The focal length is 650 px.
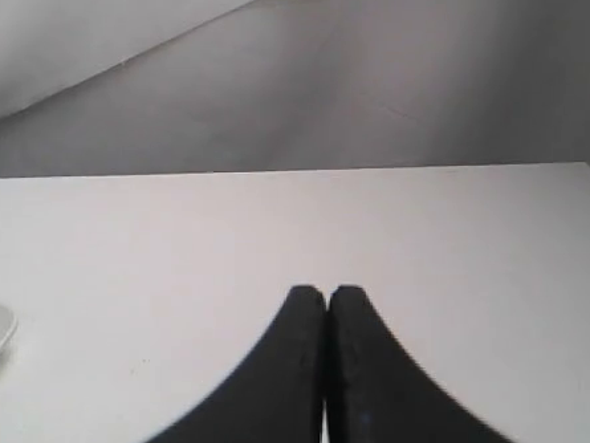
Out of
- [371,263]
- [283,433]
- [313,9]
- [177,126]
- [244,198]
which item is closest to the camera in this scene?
[283,433]

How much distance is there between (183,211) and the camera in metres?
0.632

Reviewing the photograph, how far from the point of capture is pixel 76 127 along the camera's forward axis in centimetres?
93.6

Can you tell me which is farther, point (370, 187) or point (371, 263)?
point (370, 187)

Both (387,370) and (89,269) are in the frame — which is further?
(89,269)

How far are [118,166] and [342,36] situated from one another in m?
0.377

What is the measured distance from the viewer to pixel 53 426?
15.55 inches

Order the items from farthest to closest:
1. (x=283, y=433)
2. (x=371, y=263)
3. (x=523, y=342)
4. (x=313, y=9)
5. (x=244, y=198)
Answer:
(x=313, y=9) > (x=244, y=198) > (x=371, y=263) > (x=523, y=342) > (x=283, y=433)

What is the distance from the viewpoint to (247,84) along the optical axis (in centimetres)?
90.5

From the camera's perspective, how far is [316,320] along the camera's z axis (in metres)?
0.101

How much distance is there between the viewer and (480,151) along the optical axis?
0.940m

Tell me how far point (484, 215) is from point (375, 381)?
0.550m

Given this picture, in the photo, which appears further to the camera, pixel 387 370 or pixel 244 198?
pixel 244 198

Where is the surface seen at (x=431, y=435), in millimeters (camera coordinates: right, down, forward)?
(14, 22, 69)

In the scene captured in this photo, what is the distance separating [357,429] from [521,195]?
60.9 centimetres

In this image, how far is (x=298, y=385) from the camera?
82 mm

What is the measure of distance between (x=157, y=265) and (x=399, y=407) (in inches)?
19.18

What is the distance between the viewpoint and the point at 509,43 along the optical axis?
86.2cm

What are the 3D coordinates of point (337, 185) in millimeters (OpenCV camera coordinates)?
(44, -38, 677)

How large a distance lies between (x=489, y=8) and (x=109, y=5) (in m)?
0.498

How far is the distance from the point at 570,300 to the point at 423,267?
11.2 cm

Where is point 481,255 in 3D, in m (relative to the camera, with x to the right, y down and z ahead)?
(0.157, 0.028, 0.546)

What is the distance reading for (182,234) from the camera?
0.593m
